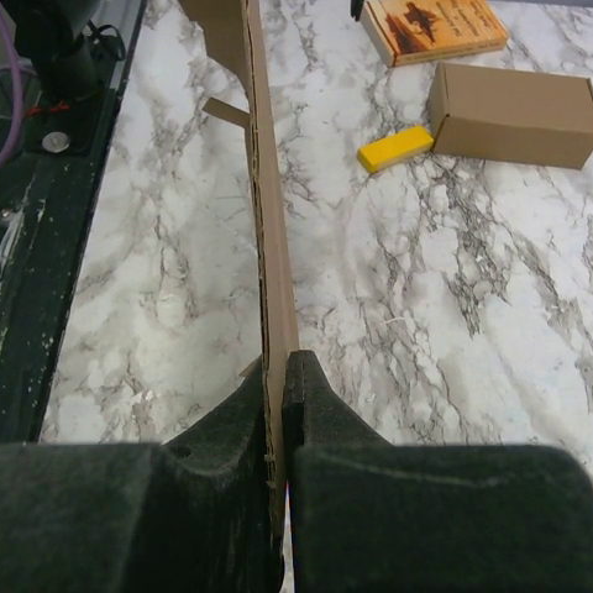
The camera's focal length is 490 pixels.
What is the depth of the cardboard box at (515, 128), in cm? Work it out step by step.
True size ~ 10.4 cm
Edges: (512, 160), (521, 72)
Size in the image = sqrt((521 - 512)**2 + (160 - 72)**2) = 88 px
Depth = focal length * true size / size in the image = 490 * 10.4 / 88 = 57.9 cm
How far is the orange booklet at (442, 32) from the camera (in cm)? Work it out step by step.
True size ~ 18.8 cm
Edges: (368, 32), (507, 32)
Size in the image = 507 - 368 = 139 px
Depth = focal length * true size / size in the image = 490 * 18.8 / 139 = 66.3 cm
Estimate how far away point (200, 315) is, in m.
0.45
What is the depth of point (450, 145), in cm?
55.3
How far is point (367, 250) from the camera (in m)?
0.50
